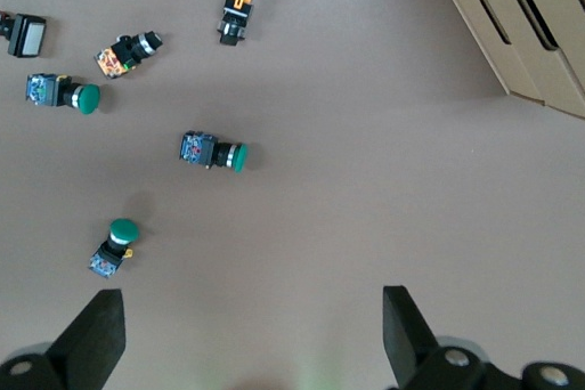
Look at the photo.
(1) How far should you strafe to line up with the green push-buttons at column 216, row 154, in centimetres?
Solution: I'd say 6.9 centimetres left.
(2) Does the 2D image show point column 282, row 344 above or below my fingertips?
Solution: Point column 282, row 344 appears below the fingertips in the 2D image.
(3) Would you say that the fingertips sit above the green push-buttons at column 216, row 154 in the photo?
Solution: No.
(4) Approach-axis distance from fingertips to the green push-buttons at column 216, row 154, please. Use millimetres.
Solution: 387 millimetres forward.
